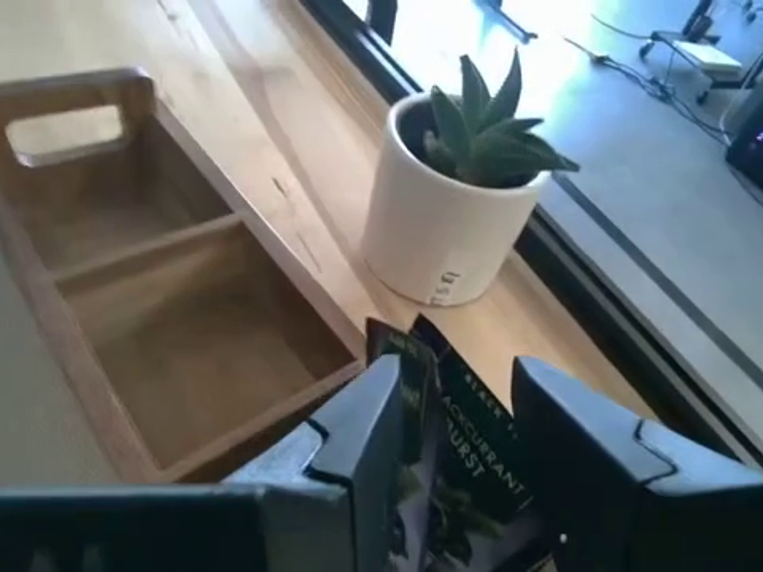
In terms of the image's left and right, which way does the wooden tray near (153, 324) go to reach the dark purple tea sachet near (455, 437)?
right
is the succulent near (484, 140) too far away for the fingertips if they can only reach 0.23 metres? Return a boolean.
False
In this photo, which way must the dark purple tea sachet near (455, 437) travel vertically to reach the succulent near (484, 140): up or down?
up
